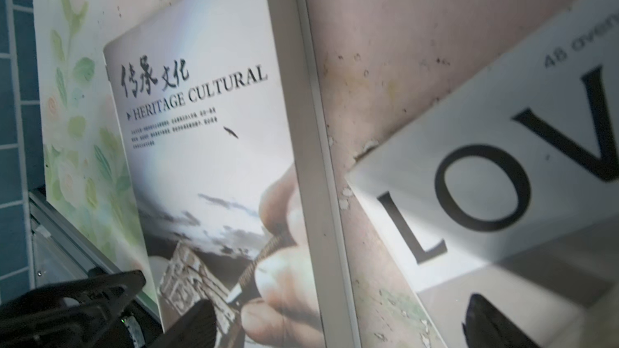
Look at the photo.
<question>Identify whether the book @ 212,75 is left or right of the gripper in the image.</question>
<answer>For the book @ 212,75, it's left.</answer>
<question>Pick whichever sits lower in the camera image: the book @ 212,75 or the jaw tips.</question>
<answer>The jaw tips are lower in the camera image.</answer>
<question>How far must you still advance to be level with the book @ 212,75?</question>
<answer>Approx. 11.1cm.</answer>
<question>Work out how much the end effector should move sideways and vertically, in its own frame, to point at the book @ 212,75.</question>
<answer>Move the gripper 7.4cm left and 5.1cm up.</answer>
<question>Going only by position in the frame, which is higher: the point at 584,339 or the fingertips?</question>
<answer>The fingertips are higher in the frame.</answer>
